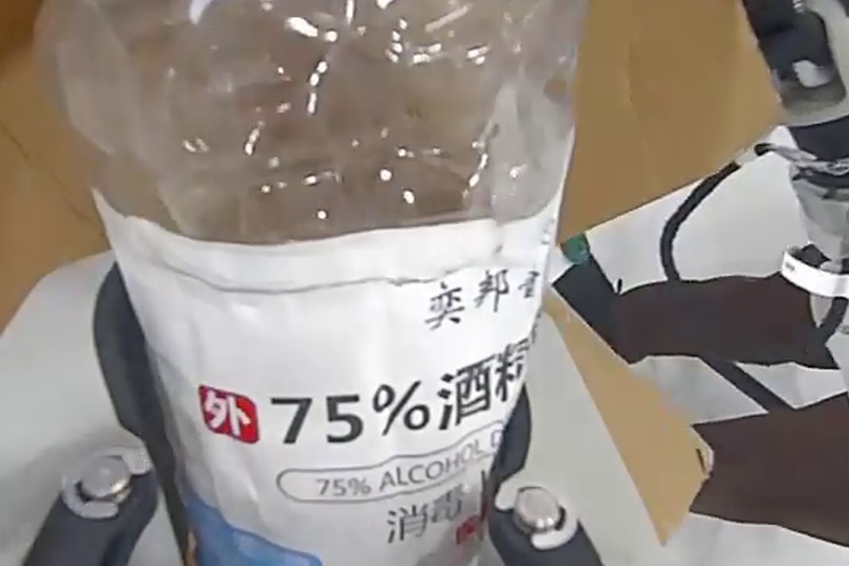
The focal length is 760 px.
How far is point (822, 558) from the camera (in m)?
1.423
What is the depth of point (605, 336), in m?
1.306
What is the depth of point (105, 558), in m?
0.084
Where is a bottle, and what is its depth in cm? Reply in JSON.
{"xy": [310, 40], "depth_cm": 7.0}
